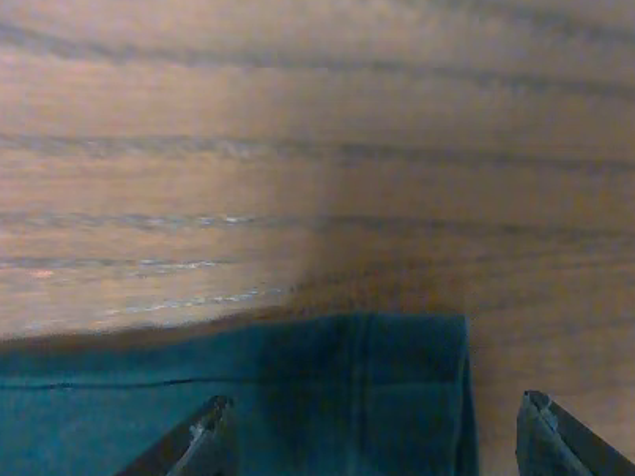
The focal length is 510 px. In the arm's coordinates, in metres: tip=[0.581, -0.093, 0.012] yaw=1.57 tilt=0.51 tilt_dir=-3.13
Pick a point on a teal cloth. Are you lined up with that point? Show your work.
Teal cloth: pixel (11, 429)
Where the gripper would land: (373, 413)
Gap right in the image ≈ -0.081 m
Gap up in the image ≈ -0.005 m
Image right, in the arm's axes = (cos(yaw), sin(yaw)) = (cos(1.57), sin(1.57)) = (0.001, 1.000)
Image up, in the arm's axes = (-sin(yaw), cos(yaw)) = (-1.000, 0.001)
Move = gap right * image right + gap up * image up = -0.081 * (0.001, 1.000) + (-0.005) * (-1.000, 0.001) = (0.005, -0.081) m
Target = tip + move = (0.581, -0.093) + (0.005, -0.081) = (0.586, -0.174) m
Length of the move = sqrt(0.005^2 + (-0.081)^2) = 0.081 m
Lined up (within 0.02 m)? 0.081 >= 0.02, so no
